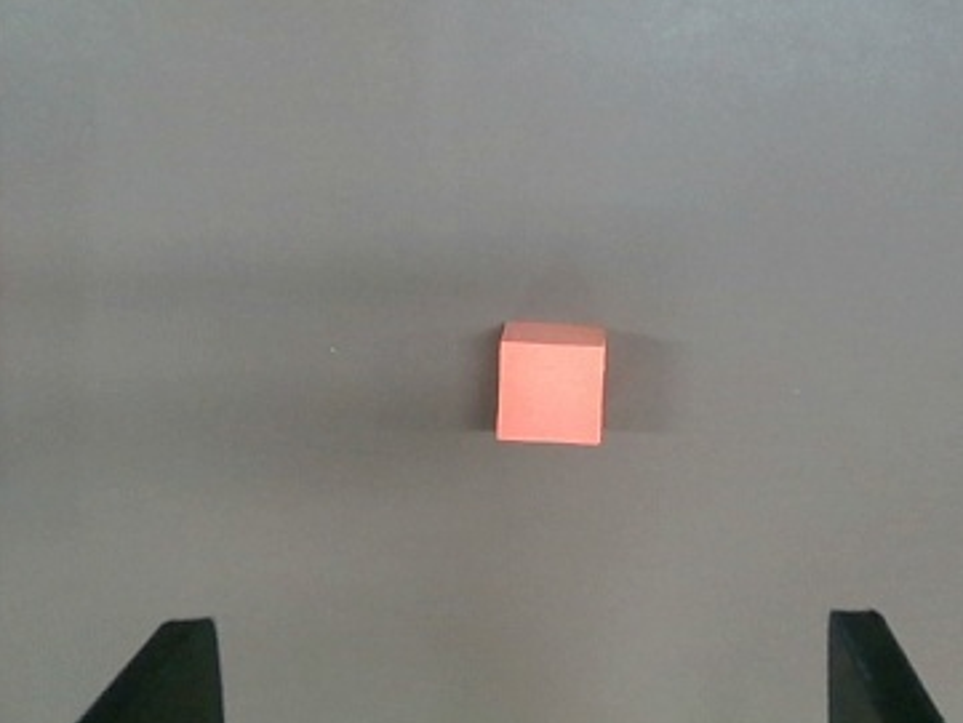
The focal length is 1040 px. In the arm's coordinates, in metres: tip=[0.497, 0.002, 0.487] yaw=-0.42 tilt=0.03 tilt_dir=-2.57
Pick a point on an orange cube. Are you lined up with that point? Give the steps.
Orange cube: pixel (550, 380)
Spot straight below the gripper: (579, 245)
Offset right in the image ~ -0.017 m
Offset up in the image ~ -0.072 m
Image right, in the arm's axes = (cos(yaw), sin(yaw)) = (cos(-0.42), sin(-0.42)) = (0.913, -0.408)
Image up, in the arm's axes = (-sin(yaw), cos(yaw)) = (0.408, 0.913)
Move = offset right * image right + offset up * image up = -0.017 * (0.913, -0.408) + (-0.072) * (0.408, 0.913) = (-0.045, -0.059) m
Target = tip + move = (0.497, 0.002) + (-0.045, -0.059) = (0.452, -0.057) m
Length of the move = sqrt((-0.045)**2 + (-0.059)**2) = 0.074 m
Lined up (within 0.02 m)? 0.074 >= 0.02, so no
